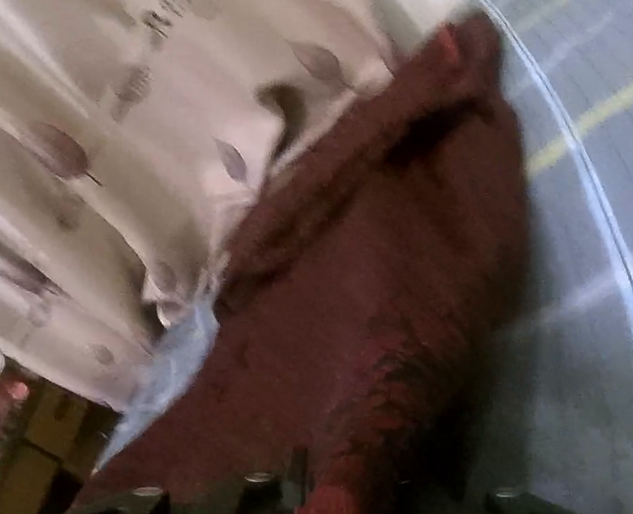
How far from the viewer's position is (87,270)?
996mm

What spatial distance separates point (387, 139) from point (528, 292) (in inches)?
8.94

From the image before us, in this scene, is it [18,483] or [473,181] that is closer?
[473,181]

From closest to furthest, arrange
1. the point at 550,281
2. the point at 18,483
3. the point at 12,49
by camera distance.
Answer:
the point at 550,281, the point at 12,49, the point at 18,483

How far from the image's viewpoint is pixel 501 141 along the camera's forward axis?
300 millimetres

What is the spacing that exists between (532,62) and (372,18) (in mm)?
309

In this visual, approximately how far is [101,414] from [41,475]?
27.4 centimetres

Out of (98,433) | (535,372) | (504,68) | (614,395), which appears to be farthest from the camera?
(98,433)

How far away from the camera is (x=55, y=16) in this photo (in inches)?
28.20

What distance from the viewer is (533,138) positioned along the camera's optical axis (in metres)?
0.28

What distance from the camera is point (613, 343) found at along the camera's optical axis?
15.3cm

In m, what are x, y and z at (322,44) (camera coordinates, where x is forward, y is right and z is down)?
(0.684, 0.008, -0.304)

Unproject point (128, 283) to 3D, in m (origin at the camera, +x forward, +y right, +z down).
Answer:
(1.057, -0.409, 0.048)

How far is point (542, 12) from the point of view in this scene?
0.40 m

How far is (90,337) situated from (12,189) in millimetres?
600

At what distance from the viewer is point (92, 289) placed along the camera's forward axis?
993 mm

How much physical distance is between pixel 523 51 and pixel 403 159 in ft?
0.48

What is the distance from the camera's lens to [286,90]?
71.9cm

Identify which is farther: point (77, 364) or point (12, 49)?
point (77, 364)

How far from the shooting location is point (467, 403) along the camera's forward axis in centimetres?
19.9

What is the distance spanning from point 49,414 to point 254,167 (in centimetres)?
104.8

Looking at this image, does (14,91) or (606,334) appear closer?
(606,334)

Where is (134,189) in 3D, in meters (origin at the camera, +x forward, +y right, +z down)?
(0.856, -0.317, -0.126)
